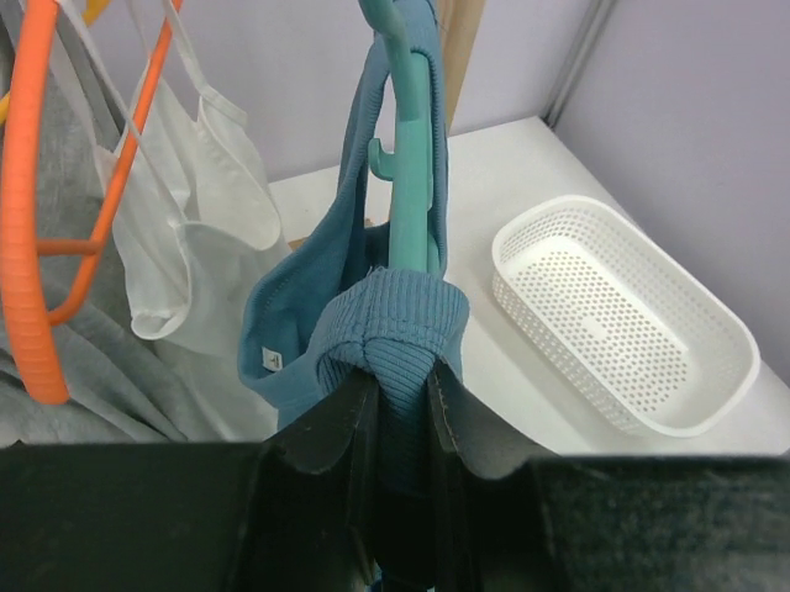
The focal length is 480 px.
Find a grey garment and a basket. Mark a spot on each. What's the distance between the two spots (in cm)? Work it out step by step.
Grey garment: pixel (130, 397), depth ≈ 30.5 cm
Basket: pixel (662, 358), depth ≈ 69.6 cm
Offset across the image ≈ 55.3 cm
Depth offset = 69.6 − 30.5 = 39.1 cm
Straight-line distance = √(offset across the image² + depth offset²) = √(55.3² + 39.1²) = 67.7 cm
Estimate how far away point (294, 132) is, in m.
0.74
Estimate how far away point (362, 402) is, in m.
0.10
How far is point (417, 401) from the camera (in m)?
0.11
